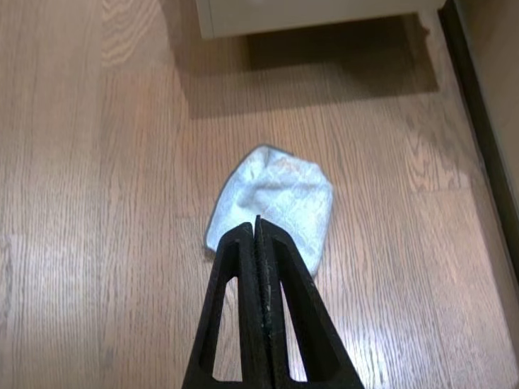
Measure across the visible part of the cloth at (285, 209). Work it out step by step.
Physical size ≈ 17.6 cm
Endpoints: (220, 195), (329, 219)
Size in the image = √((329 − 220)² + (219 − 195)²) = 112 px
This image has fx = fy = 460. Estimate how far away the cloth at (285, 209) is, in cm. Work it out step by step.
Distance from the camera = focal length × physical size / size in the image = 460 × 17.6 / 112 = 72.3 cm
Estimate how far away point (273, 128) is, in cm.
78.7
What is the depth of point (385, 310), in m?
0.68
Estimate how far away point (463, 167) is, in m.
0.75
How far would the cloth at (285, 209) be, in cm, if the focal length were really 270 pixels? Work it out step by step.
Distance from the camera = focal length × physical size / size in the image = 270 × 17.6 / 112 = 42.4 cm
